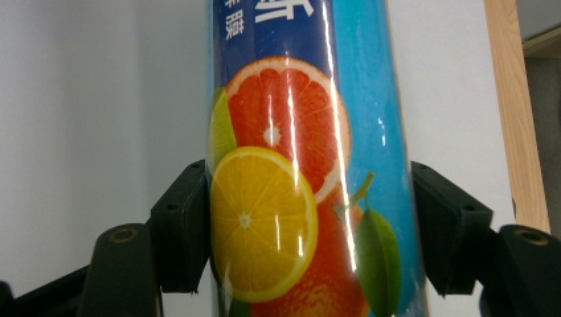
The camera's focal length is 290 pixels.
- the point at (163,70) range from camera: 23 centimetres
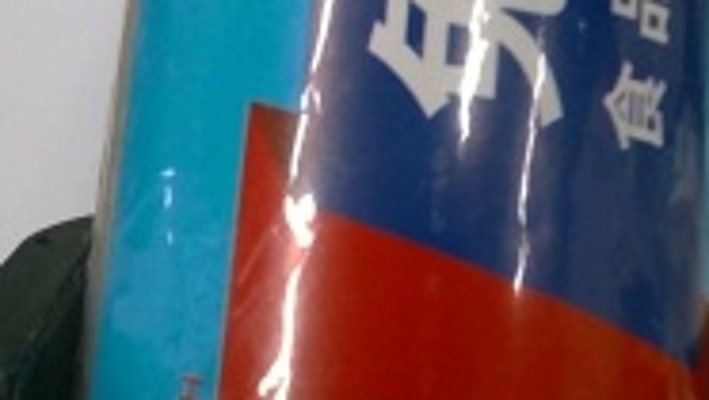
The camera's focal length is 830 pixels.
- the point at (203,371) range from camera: 6 centimetres
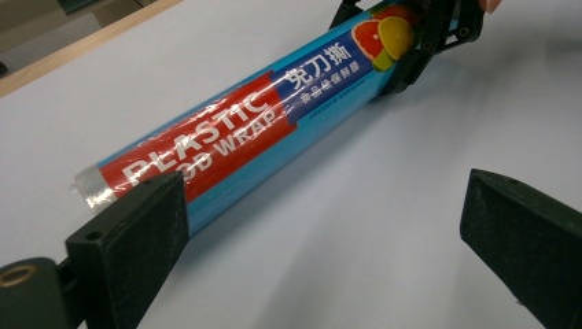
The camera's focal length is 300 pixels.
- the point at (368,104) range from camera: 24 centimetres
